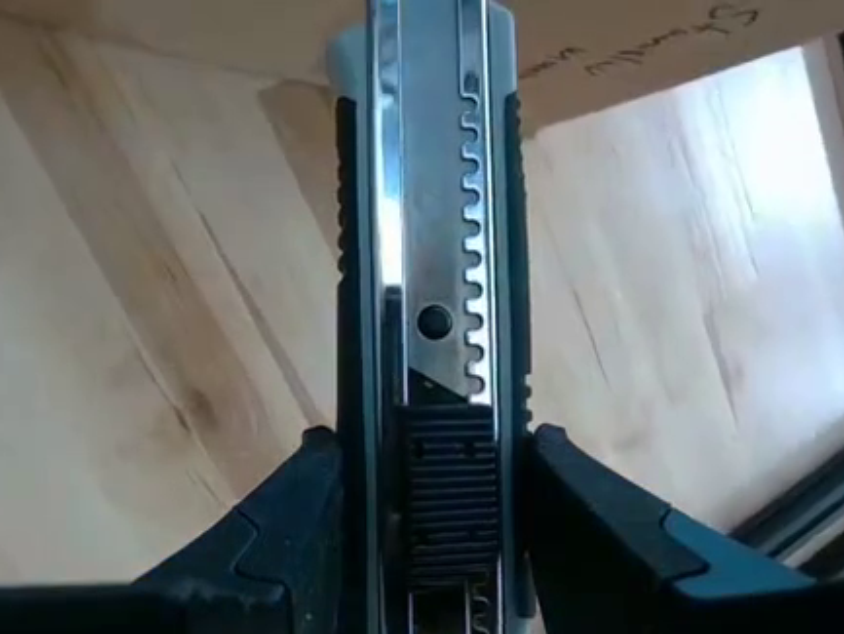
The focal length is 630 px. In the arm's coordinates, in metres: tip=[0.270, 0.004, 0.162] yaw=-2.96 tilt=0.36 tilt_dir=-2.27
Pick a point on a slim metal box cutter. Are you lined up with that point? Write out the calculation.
Slim metal box cutter: pixel (437, 517)
Where the gripper would land: (440, 458)
Error right in the picture ≈ -0.007 m
Error up in the picture ≈ -0.003 m
Picture right, in the arm's axes = (cos(yaw), sin(yaw)) = (cos(-2.96), sin(-2.96)) = (-0.984, -0.181)
Picture up, in the arm's axes = (-sin(yaw), cos(yaw)) = (0.181, -0.984)
Move = error right * picture right + error up * picture up = -0.007 * (-0.984, -0.181) + (-0.003) * (0.181, -0.984) = (0.006, 0.004) m
Goal = tip + move = (0.270, 0.004) + (0.006, 0.004) = (0.276, 0.008) m
Distance to move = sqrt(0.006^2 + 0.004^2) = 0.007 m
Lined up (within 0.02 m)? 0.007 < 0.02, so yes
